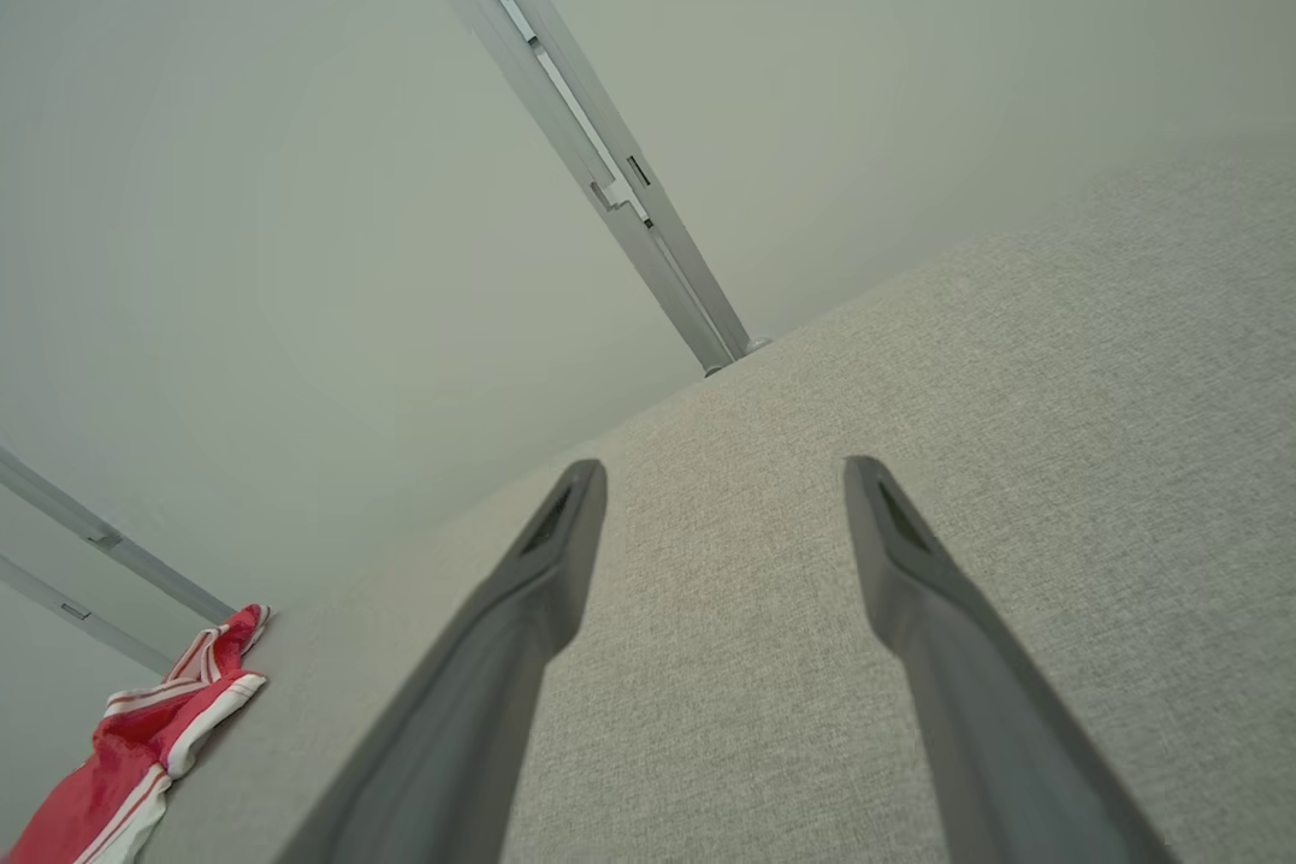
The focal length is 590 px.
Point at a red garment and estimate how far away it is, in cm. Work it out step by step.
Position in the image: (101, 811)
Endpoints: (106, 710), (186, 770)
Size in the image = sqrt((186 - 106)**2 + (770 - 710)**2) = 100 px
Real size ~ 7.3 cm
Depth = focal length * real size / size in the image = 590 * 7.3 / 100 = 43.1 cm
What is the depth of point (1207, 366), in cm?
23.3
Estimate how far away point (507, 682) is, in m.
0.07
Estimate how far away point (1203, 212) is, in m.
0.31
